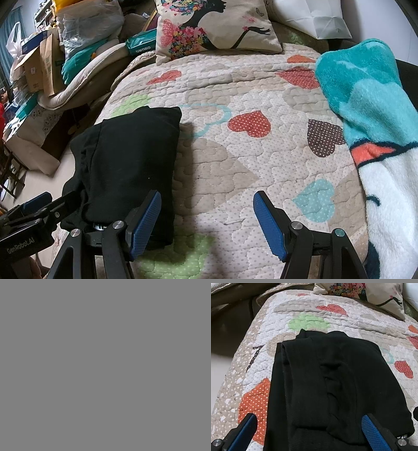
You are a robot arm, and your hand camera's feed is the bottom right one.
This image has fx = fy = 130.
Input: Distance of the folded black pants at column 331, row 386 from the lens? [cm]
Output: Approx. 13.7 centimetres
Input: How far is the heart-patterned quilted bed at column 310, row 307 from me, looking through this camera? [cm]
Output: Approx. 34.0 centimetres
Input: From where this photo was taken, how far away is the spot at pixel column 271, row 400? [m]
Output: Approx. 0.148 metres
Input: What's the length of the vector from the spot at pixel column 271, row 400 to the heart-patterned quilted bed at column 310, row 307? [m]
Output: Approx. 0.284 metres
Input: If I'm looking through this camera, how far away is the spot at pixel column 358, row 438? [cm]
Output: Approx. 11.3 centimetres
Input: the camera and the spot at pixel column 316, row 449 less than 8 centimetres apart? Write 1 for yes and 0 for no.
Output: 0
